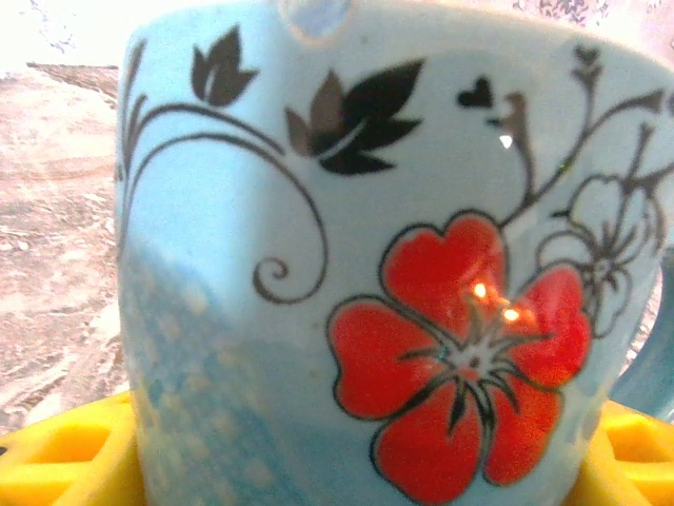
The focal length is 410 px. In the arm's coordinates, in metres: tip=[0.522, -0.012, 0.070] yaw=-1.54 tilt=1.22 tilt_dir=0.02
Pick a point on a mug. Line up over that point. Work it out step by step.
Mug: pixel (369, 263)
Where the gripper would land: (347, 409)
Error right in the picture ≈ 0.002 m
Error up in the picture ≈ -0.006 m (measured in the arm's xy plane; from this camera angle, the point appears above the landing spot)
Picture right, in the arm's axes = (cos(yaw), sin(yaw)) = (cos(-1.54), sin(-1.54)) = (0.031, -1.000)
Picture up, in the arm's axes = (-sin(yaw), cos(yaw)) = (1.000, 0.031)
Move = error right · picture right + error up · picture up = 0.002 · (0.031, -1.000) + (-0.006) · (1.000, 0.031) = (-0.006, -0.002) m
Target = tip + move = (0.522, -0.012) + (-0.006, -0.002) = (0.516, -0.014) m
Length of the move = √((-0.006)² + (-0.002)²) = 0.006 m
Lined up to begin with (within 0.02 m)? 0.006 < 0.02, so yes
